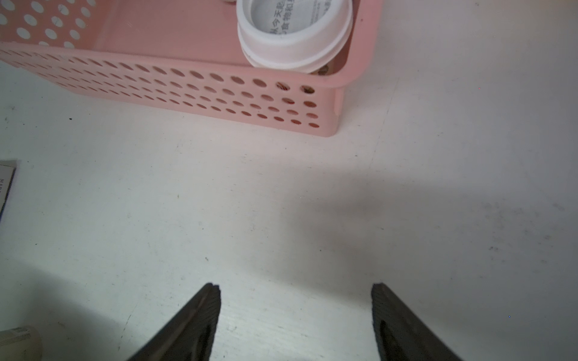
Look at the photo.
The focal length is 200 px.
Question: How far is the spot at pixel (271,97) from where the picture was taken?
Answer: 134 mm

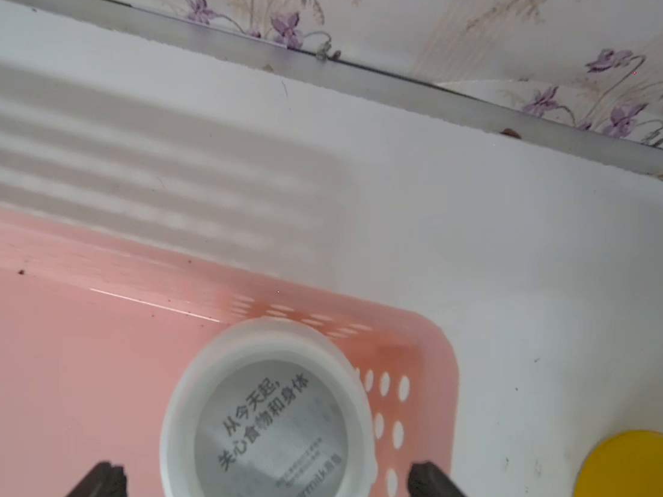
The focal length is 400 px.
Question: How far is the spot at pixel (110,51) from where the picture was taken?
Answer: 220 mm

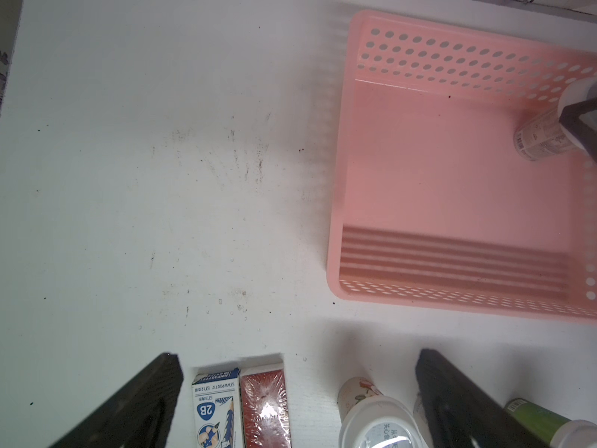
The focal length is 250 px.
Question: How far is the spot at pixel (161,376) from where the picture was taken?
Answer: 84 mm

